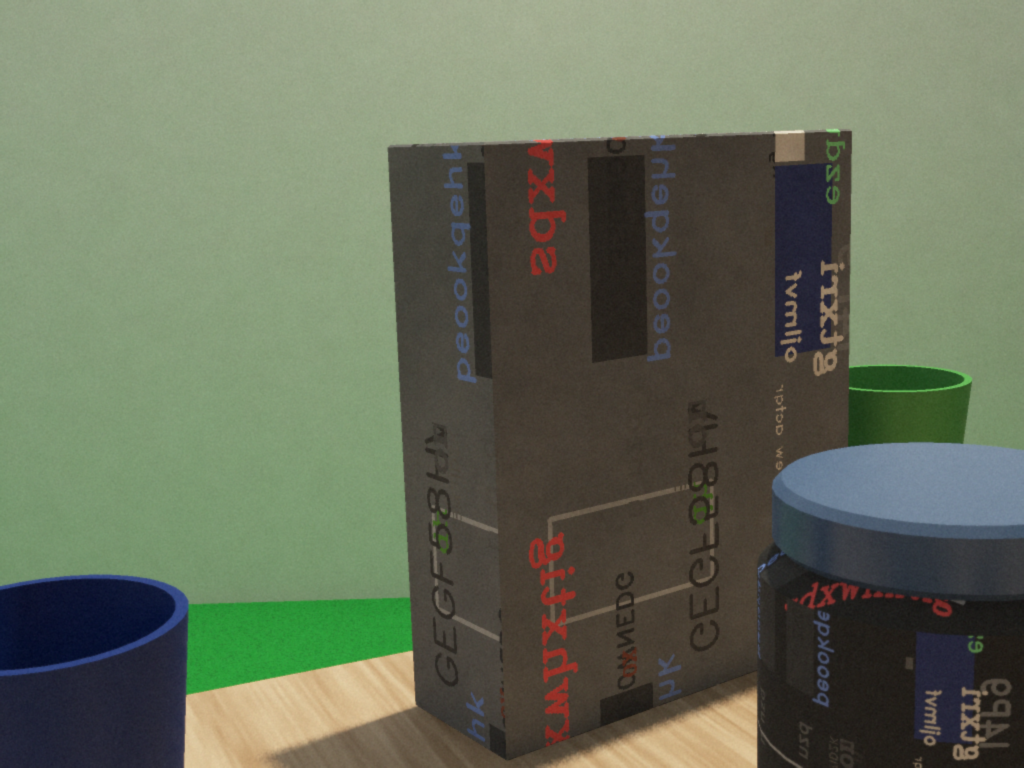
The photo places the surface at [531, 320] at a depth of 0.42 m.
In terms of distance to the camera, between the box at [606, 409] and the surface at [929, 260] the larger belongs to the surface at [929, 260].
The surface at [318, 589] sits 3.20 m from the camera.
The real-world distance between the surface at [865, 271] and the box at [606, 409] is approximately 2.74 m.
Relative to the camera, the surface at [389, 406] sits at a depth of 3.12 m.
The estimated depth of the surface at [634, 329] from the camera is 0.45 m.
